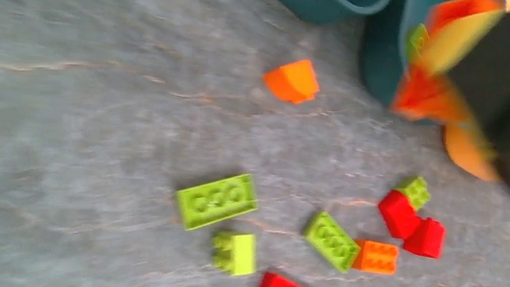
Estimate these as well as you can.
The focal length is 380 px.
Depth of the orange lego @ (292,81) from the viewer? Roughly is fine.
Its depth is about 32 cm.

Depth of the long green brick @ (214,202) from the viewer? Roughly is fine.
Its depth is about 31 cm.

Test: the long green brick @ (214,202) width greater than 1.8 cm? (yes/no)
yes

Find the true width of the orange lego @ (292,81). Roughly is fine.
Looks like 4 cm.

